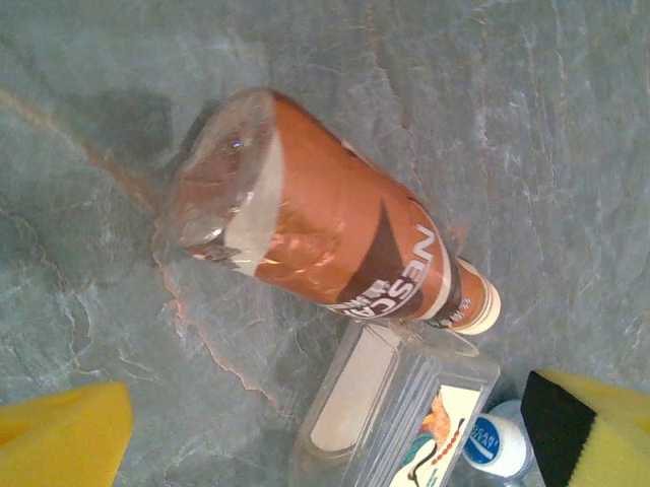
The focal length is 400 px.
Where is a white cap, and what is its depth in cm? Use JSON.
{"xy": [495, 450], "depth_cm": 21.8}
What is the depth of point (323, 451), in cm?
21.3
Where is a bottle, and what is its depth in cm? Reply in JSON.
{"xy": [276, 200], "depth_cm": 10.1}
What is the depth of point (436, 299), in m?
0.160
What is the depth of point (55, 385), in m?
0.154
